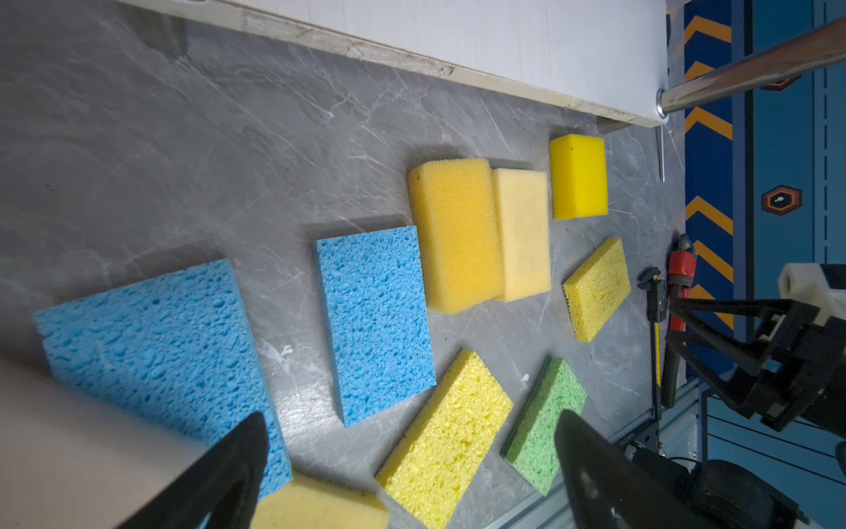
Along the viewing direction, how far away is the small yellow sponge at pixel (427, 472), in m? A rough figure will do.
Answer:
0.23
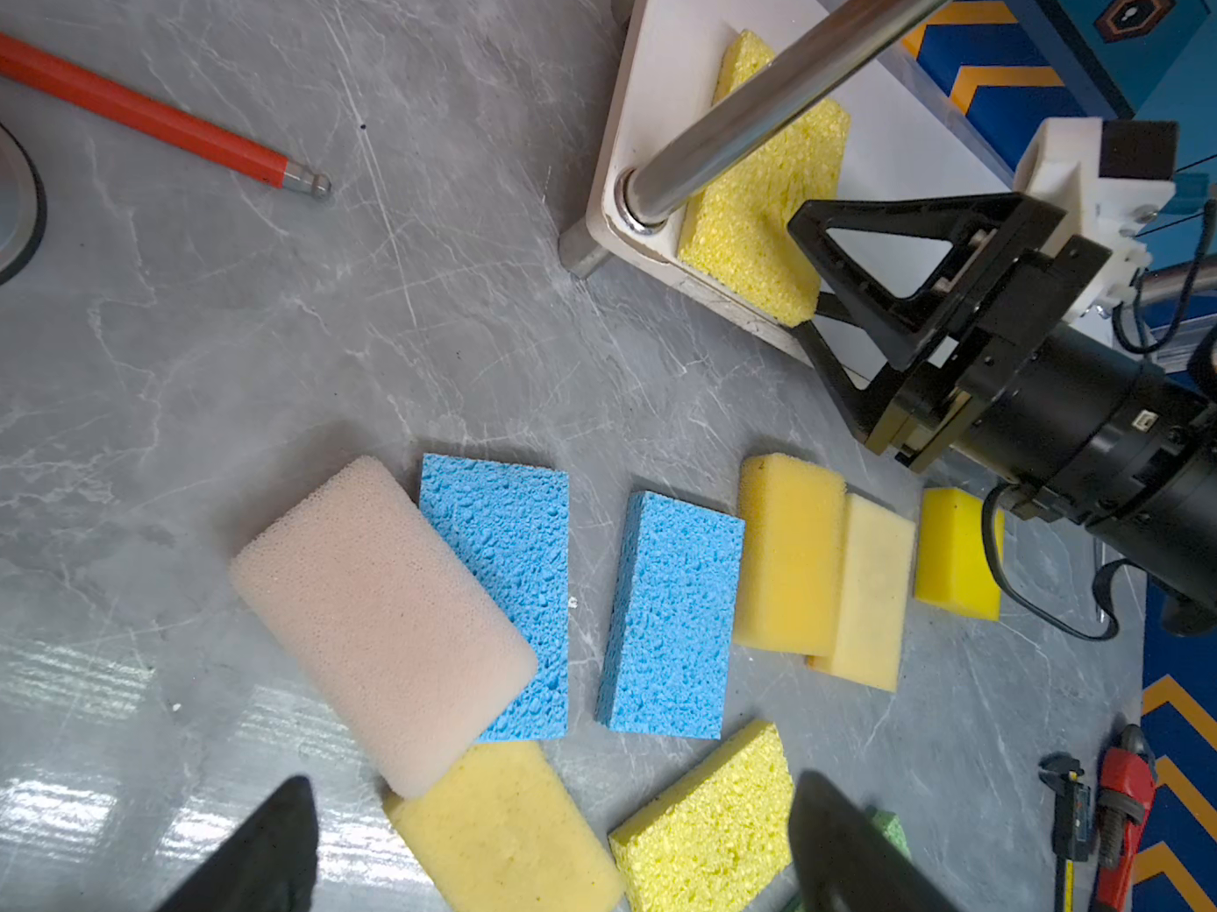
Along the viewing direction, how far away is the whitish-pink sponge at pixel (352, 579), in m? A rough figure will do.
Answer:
0.23
